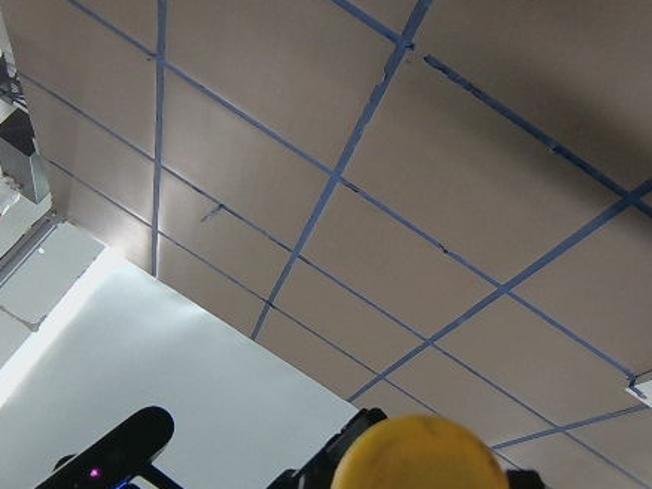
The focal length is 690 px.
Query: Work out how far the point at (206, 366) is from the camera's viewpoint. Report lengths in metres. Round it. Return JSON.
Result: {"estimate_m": 2.17}
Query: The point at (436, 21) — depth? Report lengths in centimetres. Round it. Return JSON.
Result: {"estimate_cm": 55}
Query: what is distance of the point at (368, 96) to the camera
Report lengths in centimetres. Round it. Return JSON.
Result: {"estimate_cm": 67}
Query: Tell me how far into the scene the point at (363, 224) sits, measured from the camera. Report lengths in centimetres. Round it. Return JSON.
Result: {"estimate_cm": 86}
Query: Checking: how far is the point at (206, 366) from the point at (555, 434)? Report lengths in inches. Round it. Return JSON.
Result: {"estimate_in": 53}
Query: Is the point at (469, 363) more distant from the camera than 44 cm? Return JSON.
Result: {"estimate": true}
